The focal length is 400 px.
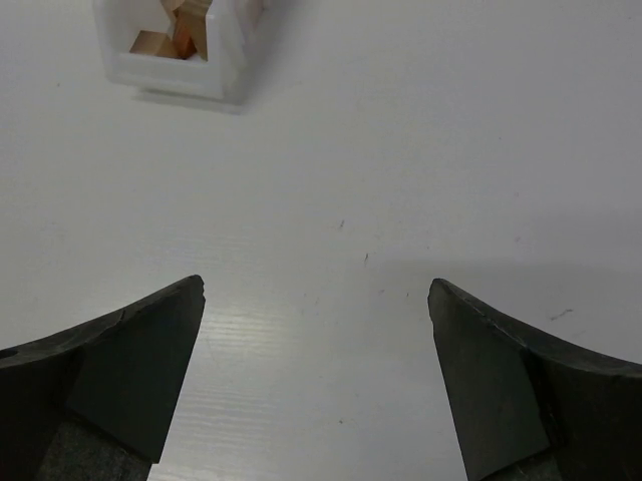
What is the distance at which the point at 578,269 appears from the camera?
0.30m

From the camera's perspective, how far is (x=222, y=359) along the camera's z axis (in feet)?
0.99

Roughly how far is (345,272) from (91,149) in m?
0.28

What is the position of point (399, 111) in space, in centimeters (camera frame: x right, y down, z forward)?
(6.5, -11.7, 36.5)

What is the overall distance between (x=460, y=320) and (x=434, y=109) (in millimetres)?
293

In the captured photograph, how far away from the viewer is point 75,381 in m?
0.08

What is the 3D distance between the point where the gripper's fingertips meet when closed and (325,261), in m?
0.17

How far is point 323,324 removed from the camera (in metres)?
0.30

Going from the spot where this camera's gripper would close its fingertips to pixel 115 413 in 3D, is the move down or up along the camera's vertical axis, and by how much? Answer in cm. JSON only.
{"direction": "down", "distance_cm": 2.3}

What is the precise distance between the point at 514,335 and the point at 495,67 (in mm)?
356

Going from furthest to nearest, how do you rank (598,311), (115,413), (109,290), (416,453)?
(109,290)
(598,311)
(416,453)
(115,413)

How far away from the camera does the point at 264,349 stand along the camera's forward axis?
0.30 m

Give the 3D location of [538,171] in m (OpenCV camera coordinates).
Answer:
(0.177, -0.056, 0.331)

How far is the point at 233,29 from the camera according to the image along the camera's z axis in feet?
1.17

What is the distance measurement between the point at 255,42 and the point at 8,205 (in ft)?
0.95

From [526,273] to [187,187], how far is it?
29.5 centimetres

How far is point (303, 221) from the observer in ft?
1.10

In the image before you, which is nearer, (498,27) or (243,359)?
(243,359)

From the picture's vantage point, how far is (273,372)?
295 millimetres

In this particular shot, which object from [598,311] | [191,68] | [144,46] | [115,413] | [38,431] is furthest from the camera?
[144,46]

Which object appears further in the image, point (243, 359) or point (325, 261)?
point (325, 261)

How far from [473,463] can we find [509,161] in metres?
0.29

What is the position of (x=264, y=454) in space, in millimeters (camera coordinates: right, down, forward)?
(-45, 152, 276)

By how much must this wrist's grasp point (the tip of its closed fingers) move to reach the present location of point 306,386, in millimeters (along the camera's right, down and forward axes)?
(-11, 90, 140)

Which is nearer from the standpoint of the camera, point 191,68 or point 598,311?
point 598,311

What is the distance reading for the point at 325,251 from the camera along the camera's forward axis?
0.32 metres

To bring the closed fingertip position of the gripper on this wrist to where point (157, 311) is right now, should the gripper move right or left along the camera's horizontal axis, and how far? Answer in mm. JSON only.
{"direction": "left", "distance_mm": 44}
